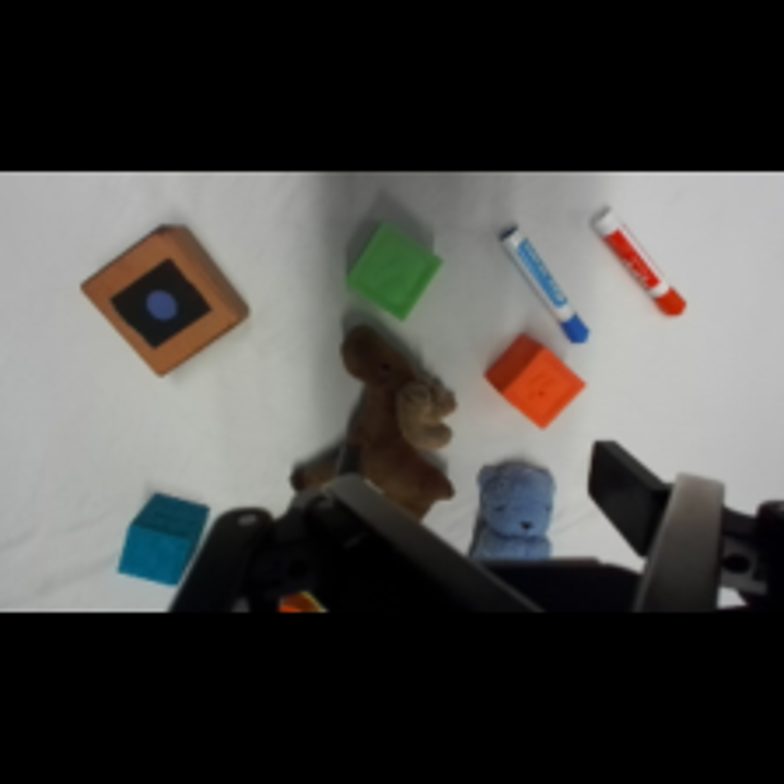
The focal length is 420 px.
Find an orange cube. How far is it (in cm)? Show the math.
Pixel: (530, 376)
Endpoints: (508, 354), (562, 408)
Size in pixels = √((562 − 508)² + (408 − 354)²) = 76 px
Real size ≈ 6.8 cm
Distance = focal length × real size ÷ size in pixels = 420 × 6.8 ÷ 76 = 37.6 cm
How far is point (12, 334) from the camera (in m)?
0.367
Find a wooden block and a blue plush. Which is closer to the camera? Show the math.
Wooden block: at (166, 295), depth ≈ 33.2 cm
Blue plush: at (516, 509), depth ≈ 40.4 cm
Depths: 33.2 < 40.4
Closer: wooden block
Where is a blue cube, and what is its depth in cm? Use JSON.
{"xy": [166, 537], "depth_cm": 38.8}
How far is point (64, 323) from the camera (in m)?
0.368
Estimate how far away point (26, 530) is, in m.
0.429
